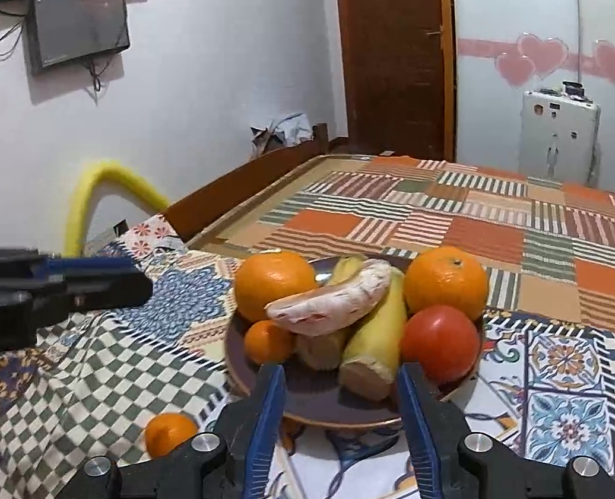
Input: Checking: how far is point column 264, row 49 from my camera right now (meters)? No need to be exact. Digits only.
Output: 1.98
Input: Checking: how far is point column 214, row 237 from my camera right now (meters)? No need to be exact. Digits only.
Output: 0.93
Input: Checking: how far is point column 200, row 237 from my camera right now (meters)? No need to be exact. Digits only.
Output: 0.92
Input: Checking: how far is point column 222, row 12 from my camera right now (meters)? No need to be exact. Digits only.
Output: 1.61
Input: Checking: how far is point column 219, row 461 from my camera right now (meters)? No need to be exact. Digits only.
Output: 0.07
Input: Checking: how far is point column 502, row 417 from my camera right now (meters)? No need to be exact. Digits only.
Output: 0.20
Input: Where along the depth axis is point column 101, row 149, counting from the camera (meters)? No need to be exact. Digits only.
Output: 1.23
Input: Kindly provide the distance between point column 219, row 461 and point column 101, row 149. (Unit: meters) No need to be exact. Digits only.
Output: 1.47
